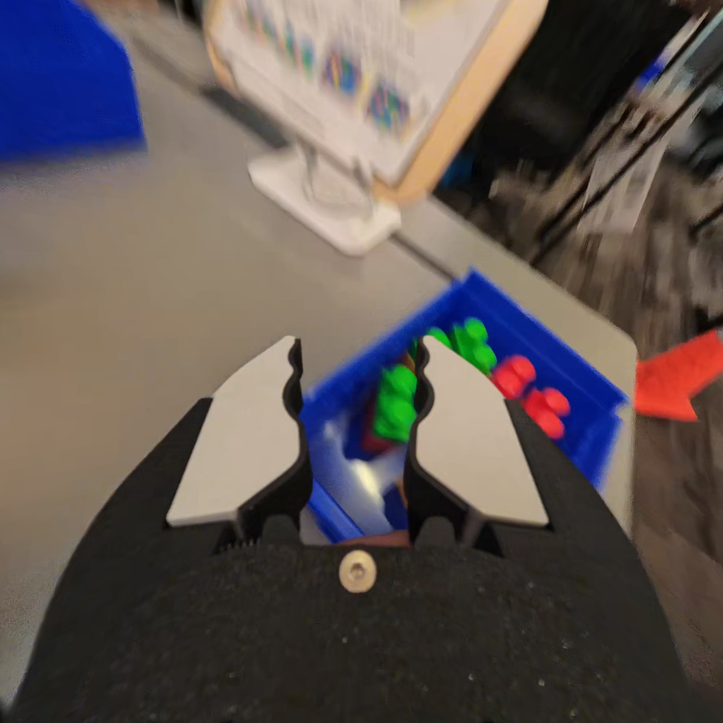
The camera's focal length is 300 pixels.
### Measure the surface at 141,467 to the surface at 311,180, straight line.
Going straight from the surface at 141,467 to the surface at 311,180 covers 0.549 m.

### depth check: the surface at 1,519 beyond the surface at 226,421?
yes

### Am I right that the surface at 510,468 is closer to the camera than the surface at 311,180, or not?
yes

### Checking: how far is the surface at 382,66 from my camera right now?
Measured from the camera, the surface at 382,66 is 0.314 m away.

### The surface at 141,467: less than 0.1 m from camera?
yes

### Looking at this photo, what's the depth of the surface at 601,420?
The z-distance from the camera to the surface at 601,420 is 0.313 m.

### Next, the distance between the surface at 382,66 and the surface at 226,421.
The real-world distance between the surface at 382,66 and the surface at 226,421 is approximately 0.400 m.

### Could you work out the distance between the surface at 510,468 and the surface at 1,519?
The actual distance between the surface at 510,468 and the surface at 1,519 is close to 0.336 m.

